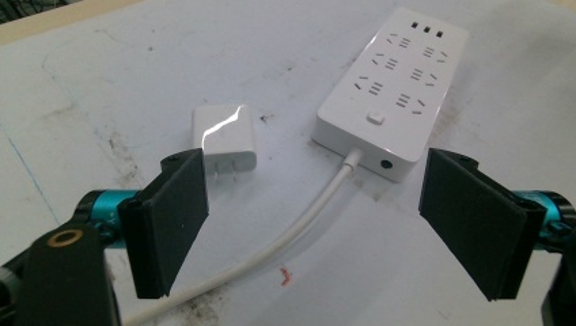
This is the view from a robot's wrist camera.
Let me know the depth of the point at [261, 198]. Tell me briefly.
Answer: Estimated at 0.222 m.
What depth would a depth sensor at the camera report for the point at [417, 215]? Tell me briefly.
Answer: Around 0.224 m.
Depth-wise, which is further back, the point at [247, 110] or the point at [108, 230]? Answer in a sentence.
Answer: The point at [247, 110] is further away.
